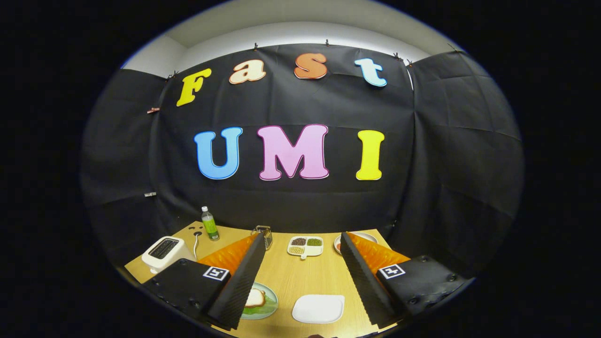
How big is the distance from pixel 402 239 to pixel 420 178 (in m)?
0.479

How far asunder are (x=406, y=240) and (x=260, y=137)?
45.25 inches

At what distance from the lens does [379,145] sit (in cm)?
76.3

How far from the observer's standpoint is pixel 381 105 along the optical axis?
73.0 centimetres

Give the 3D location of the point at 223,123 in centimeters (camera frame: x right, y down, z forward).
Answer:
(-45.4, -33.1, 73.2)

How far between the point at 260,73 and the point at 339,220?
1090mm

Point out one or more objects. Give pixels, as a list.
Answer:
- white tray (318,309)
- plate (273,295)

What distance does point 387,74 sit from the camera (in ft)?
2.274

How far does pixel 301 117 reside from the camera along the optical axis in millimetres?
732

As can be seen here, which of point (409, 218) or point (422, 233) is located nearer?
point (422, 233)

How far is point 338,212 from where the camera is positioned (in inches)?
31.79

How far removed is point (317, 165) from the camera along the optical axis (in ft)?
2.514

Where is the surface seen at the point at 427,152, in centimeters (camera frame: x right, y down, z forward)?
(73.7, -15.4, 69.5)

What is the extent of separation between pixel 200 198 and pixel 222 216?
198 millimetres

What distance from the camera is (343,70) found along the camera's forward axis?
69.2 cm

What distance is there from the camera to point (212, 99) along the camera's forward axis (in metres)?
0.707
